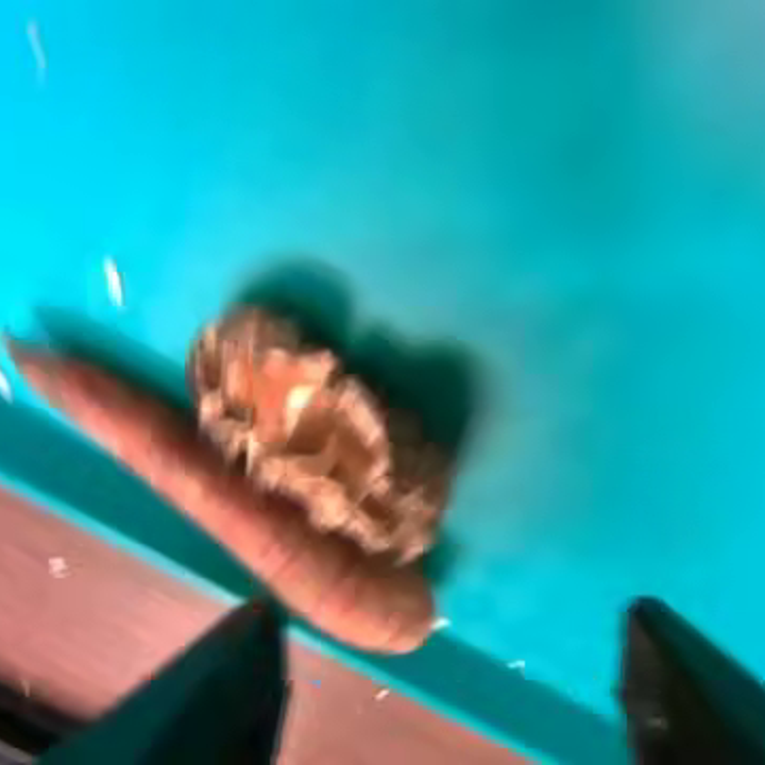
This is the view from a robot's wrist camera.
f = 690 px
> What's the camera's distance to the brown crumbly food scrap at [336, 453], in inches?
5.8 in, roughly.
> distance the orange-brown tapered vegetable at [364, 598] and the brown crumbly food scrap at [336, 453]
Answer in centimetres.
Roughly 4.0 cm.
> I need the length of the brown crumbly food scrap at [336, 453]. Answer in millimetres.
Around 67 mm long.
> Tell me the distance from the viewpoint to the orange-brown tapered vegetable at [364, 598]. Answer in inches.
Around 6.5 in.
